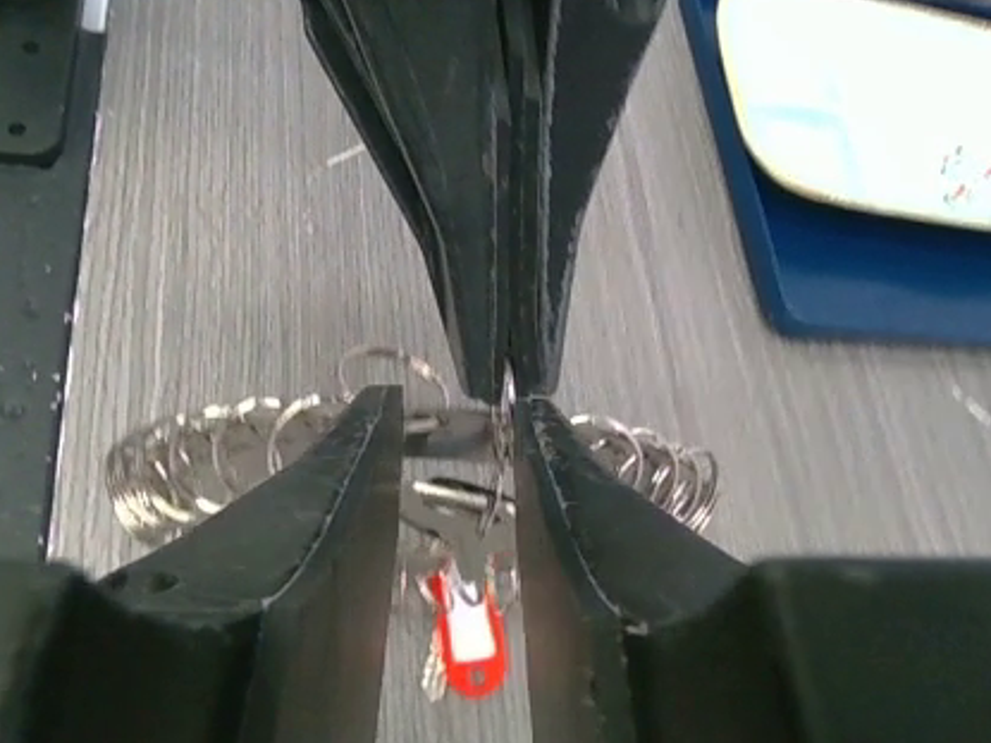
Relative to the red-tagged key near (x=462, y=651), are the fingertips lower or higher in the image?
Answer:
higher
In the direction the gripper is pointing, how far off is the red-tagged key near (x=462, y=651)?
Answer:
2.6 cm
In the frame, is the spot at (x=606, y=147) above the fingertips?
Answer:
yes
